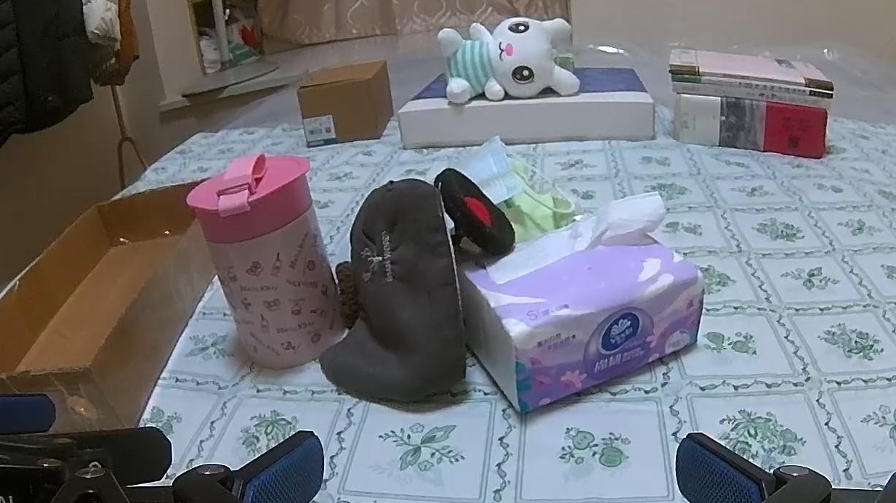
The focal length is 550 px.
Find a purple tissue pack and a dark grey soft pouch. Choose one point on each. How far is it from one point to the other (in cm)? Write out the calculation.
Purple tissue pack: at (596, 313), depth: about 30.4 cm
Dark grey soft pouch: at (403, 305), depth: about 33.0 cm
Difference in the image plane: about 11.3 cm
Depth difference = 33.0 - 30.4 = 2.6 cm
Total distance = sqrt(difference in the image plane^2 + depth difference^2) = sqrt(11.3^2 + 2.6^2) = 11.6 cm
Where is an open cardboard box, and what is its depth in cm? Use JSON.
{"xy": [73, 298], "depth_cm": 48.7}
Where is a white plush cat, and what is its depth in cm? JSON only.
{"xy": [509, 59], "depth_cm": 69.0}
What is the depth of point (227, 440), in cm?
32.5
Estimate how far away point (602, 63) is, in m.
1.179
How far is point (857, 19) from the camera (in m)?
1.262
